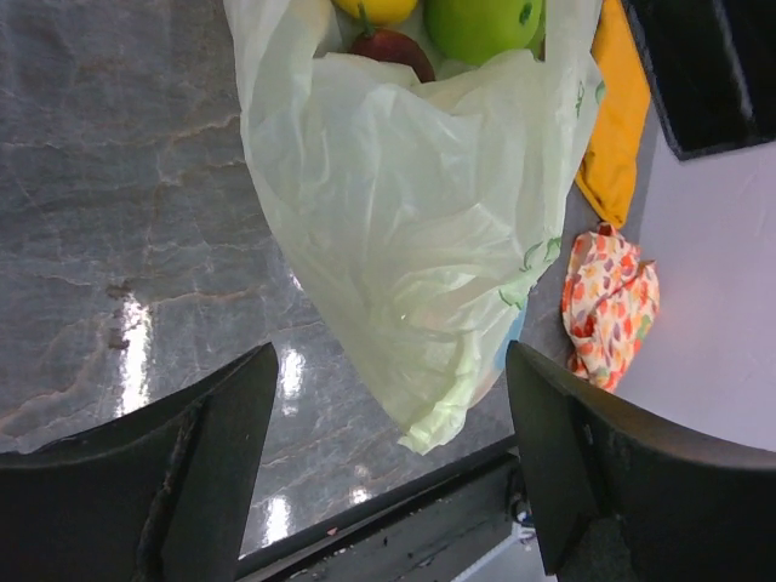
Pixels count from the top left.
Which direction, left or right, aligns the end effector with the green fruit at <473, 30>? right
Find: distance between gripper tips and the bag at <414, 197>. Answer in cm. 5.6 cm
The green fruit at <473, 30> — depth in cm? 31.6 cm
